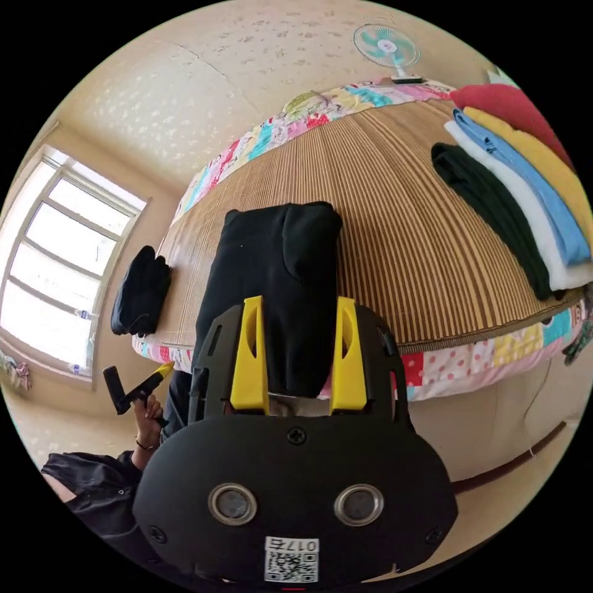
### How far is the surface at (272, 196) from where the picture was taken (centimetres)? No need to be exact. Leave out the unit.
46

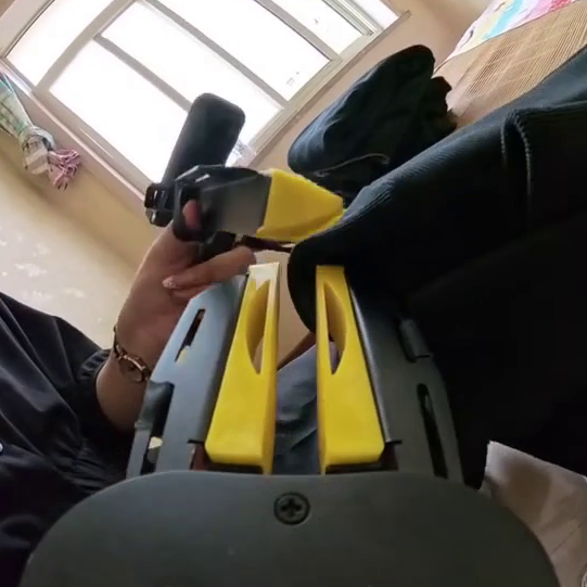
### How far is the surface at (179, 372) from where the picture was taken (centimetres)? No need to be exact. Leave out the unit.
8

